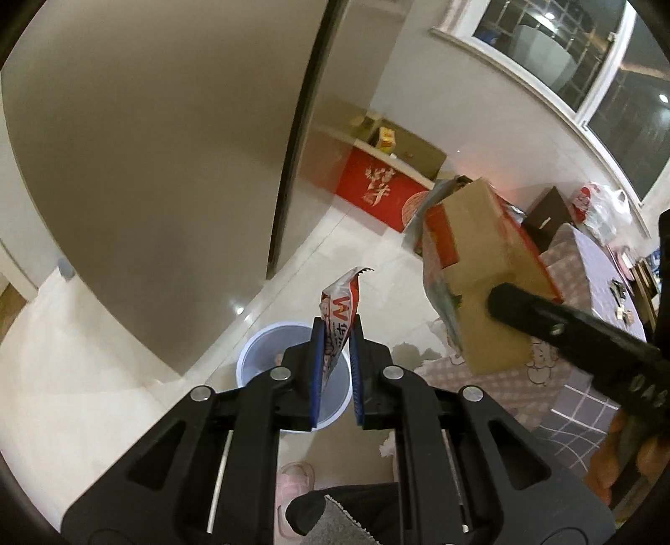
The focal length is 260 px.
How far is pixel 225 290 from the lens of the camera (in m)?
0.581

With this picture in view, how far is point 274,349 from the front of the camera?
0.631m

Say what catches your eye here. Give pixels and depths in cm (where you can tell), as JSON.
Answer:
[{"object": "pale blue trash bin", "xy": [268, 356], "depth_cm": 63.6}, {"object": "tall beige fridge", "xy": [168, 147], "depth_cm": 21.0}, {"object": "checked cloth", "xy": [586, 403]}, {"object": "pink slipper", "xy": [293, 478], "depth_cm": 48.7}, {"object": "red carton", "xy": [377, 189], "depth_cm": 115.2}]

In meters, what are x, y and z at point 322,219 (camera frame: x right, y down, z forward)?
(-0.067, -0.182, 1.155)

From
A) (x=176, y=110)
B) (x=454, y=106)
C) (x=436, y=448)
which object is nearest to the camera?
(x=436, y=448)

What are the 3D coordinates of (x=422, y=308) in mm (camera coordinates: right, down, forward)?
(356, 205, 1027)

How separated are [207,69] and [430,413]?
1.015ft

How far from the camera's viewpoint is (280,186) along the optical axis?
60.7 cm

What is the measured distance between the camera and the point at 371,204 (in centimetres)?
122.1

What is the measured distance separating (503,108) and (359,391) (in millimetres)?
1257

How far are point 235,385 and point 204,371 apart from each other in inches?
4.05

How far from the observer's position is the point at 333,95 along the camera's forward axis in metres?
0.483

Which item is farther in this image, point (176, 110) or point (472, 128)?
point (472, 128)

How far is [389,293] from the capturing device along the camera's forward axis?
1.022m

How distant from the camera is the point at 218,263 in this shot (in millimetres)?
477

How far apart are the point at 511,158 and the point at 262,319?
125.7 cm

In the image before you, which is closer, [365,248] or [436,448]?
[436,448]

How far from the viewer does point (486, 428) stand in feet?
0.150
